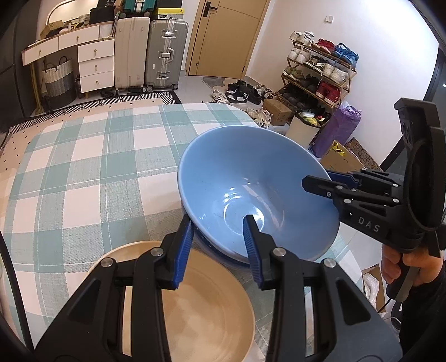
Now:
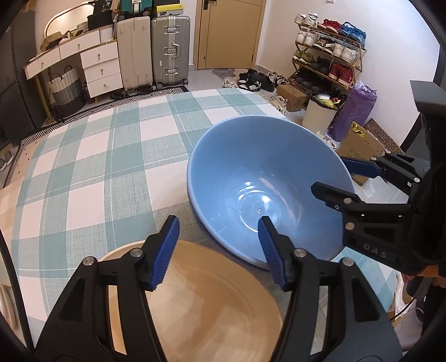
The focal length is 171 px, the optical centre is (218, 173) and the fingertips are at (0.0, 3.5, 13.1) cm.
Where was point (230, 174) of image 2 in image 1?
[217, 178]
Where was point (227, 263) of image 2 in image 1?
[210, 262]
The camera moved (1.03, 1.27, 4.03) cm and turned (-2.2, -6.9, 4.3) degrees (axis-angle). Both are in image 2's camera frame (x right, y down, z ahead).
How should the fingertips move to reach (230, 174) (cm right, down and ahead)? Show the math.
Match in image 1: (217, 178)
Lens distortion: small
Corrected for the turn = (217, 178) rotated by (2.2, 6.9, -4.3) degrees = (238, 171)
Disparity in x = 238 − 230 = 8 px, too small to triangulate
Estimated depth ≈ 21.8 cm
Right of the camera = (x − centre x) × depth ÷ focal length = (230 − 218) × 21.8 ÷ 171 = 1.5 cm
Down from the camera = (y − centre y) × depth ÷ focal length = (174 − 173) × 21.8 ÷ 171 = 0.1 cm
Offset = (right, down, depth) − fingertips = (1.5, 0.1, 21.8) − (0.0, 3.5, 13.1) = (1.5, -3.4, 8.7) cm
If I closed now, would that point be between the fingertips? no
